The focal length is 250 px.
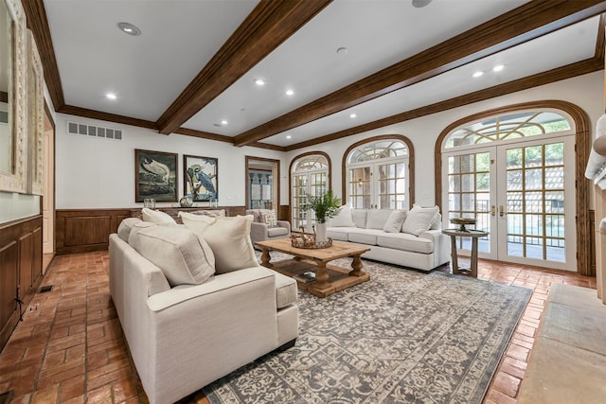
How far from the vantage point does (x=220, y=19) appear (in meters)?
2.49

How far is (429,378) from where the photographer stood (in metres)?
1.49

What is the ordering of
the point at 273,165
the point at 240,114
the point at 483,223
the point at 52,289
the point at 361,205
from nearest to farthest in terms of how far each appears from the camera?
the point at 52,289
the point at 483,223
the point at 240,114
the point at 361,205
the point at 273,165

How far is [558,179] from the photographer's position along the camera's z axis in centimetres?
366

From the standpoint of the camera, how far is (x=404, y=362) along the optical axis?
163cm

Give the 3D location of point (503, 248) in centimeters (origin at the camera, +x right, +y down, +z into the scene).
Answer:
(326, 75, 414)

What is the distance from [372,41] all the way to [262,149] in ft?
17.3

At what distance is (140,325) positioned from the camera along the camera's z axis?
1.34m

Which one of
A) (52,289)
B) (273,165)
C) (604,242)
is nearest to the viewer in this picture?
(604,242)

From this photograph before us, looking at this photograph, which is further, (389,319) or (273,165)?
(273,165)

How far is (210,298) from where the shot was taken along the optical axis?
4.49ft

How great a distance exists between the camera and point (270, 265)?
3.60 meters

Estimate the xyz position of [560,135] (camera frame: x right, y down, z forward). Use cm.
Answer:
(364, -94, 361)

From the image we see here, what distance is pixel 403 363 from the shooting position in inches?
63.7

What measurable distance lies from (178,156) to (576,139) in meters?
7.14

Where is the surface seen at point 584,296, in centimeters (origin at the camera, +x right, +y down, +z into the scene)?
(93, 31, 84)

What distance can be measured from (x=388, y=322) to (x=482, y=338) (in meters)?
0.67

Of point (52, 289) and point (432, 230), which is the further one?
point (432, 230)

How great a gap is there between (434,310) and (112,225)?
5.83 meters

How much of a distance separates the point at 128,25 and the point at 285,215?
20.5 feet

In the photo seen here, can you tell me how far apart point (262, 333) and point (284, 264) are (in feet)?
7.17

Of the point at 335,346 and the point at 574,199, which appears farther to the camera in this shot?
the point at 574,199

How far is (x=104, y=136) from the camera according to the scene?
5137 mm
